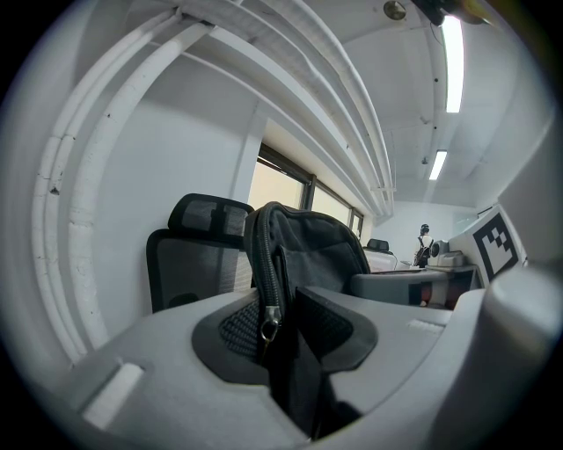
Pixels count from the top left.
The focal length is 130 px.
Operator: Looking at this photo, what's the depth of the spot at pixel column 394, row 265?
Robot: Around 44.2 inches.
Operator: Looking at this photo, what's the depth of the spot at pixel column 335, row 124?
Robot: Around 34.5 inches.
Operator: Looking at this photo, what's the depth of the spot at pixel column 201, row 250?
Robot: Around 19.1 inches.
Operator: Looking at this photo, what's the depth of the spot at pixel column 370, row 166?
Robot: Around 54.6 inches.
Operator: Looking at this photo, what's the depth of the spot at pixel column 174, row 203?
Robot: Around 19.1 inches.
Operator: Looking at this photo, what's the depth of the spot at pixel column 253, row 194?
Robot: Around 43.8 inches.
